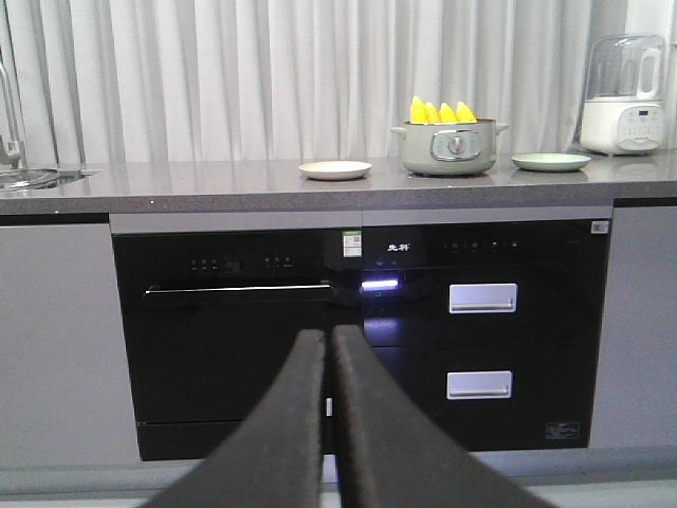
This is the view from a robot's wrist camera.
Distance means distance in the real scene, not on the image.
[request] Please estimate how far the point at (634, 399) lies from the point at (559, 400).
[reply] 0.19m.
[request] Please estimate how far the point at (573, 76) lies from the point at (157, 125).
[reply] 1.40m.
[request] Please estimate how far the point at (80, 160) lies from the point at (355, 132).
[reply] 0.96m.
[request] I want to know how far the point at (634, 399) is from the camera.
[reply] 1.36m.
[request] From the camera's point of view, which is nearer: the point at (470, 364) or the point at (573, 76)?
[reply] The point at (470, 364).
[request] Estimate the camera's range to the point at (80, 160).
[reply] 1.83m.
